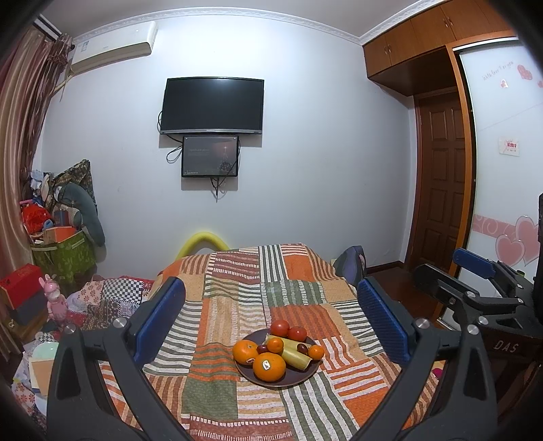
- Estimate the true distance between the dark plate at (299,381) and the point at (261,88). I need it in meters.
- 1.61 m
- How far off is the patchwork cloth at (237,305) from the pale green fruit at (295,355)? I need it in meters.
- 0.27 m
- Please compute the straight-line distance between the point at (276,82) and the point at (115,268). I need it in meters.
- 1.98 m
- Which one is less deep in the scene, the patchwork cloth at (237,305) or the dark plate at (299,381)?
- The dark plate
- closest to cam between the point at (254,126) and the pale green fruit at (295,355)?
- The pale green fruit at (295,355)
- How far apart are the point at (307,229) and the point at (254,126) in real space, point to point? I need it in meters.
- 0.91 m
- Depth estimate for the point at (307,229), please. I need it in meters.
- 1.70 m
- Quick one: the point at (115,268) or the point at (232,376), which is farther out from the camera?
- The point at (115,268)
